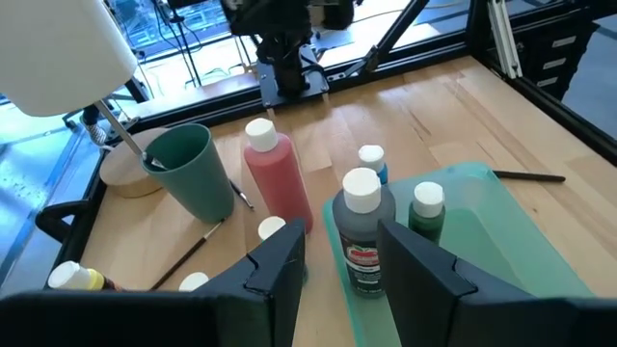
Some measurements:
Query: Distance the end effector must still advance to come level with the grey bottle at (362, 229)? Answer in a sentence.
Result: The grey bottle at (362, 229) is 0.109 m ahead.
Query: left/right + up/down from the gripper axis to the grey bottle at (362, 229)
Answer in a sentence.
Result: It's 0.027 m right and 0.061 m down in the gripper's frame.
